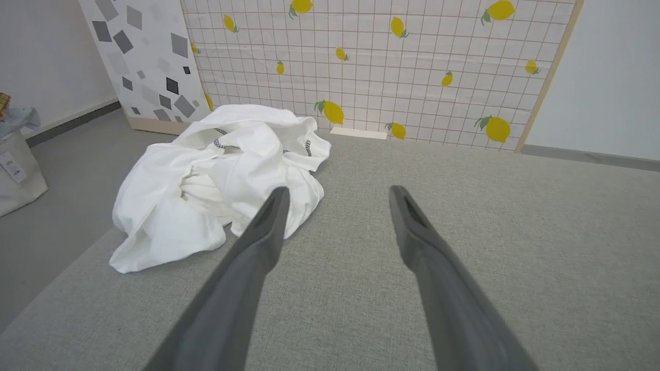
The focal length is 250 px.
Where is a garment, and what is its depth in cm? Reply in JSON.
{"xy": [202, 179], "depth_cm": 28.3}
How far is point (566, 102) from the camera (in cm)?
91.1
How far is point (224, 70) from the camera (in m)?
1.014
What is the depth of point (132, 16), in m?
0.968
